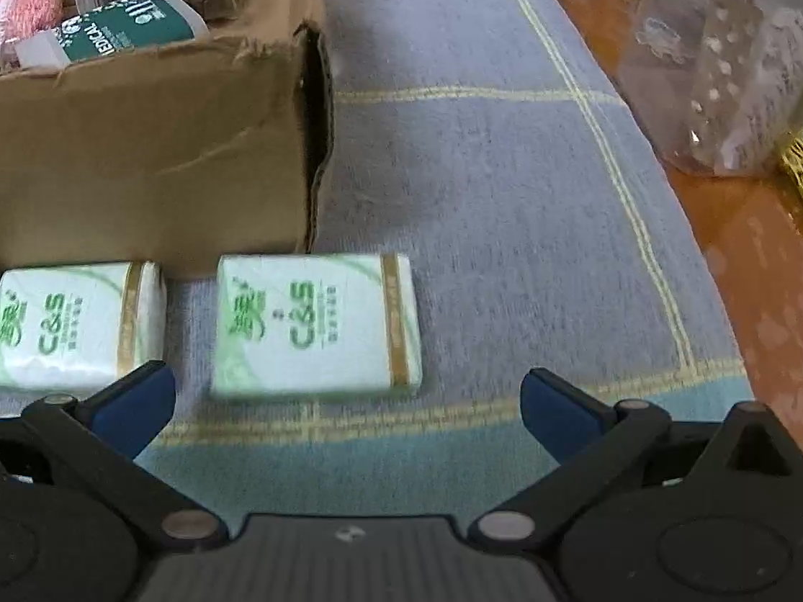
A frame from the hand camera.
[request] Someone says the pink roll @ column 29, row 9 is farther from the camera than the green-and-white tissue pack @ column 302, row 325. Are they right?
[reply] yes
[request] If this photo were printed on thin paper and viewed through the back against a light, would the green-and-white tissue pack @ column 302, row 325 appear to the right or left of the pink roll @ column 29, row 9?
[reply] left
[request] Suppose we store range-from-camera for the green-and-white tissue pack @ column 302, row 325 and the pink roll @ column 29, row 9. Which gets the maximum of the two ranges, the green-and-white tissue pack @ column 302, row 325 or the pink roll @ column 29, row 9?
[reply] the pink roll
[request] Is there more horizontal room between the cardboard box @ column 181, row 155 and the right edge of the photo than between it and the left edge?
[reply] yes
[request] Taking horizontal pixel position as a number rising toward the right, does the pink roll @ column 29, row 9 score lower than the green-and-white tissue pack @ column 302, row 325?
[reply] yes
